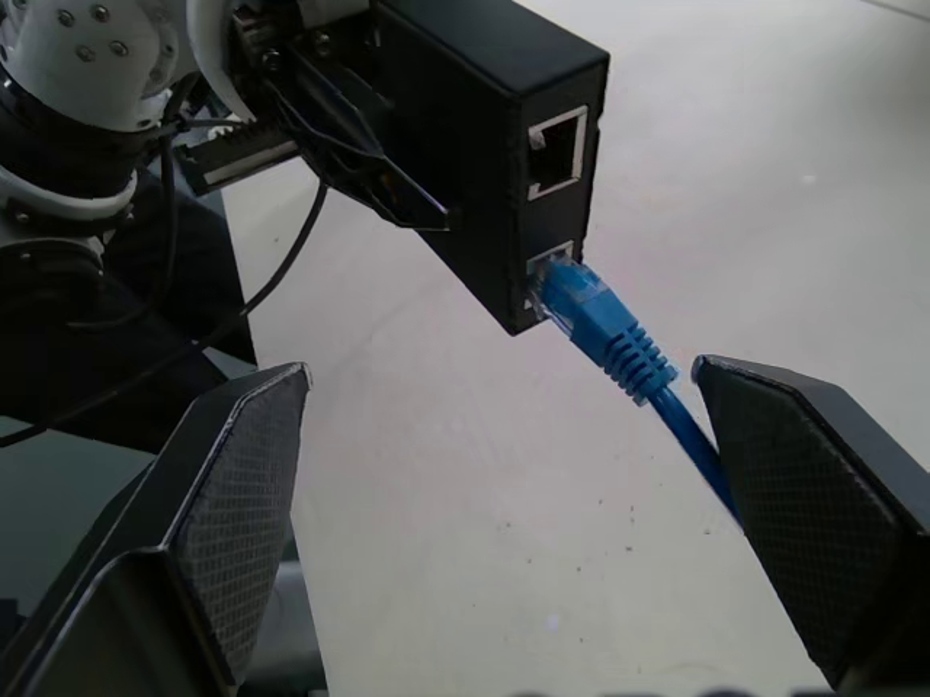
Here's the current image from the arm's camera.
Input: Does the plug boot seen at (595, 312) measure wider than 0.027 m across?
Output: no
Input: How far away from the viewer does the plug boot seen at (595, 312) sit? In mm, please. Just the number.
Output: 109
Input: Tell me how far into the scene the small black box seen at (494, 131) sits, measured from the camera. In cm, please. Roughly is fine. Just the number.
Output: 10
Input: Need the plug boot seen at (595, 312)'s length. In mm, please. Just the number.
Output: 35
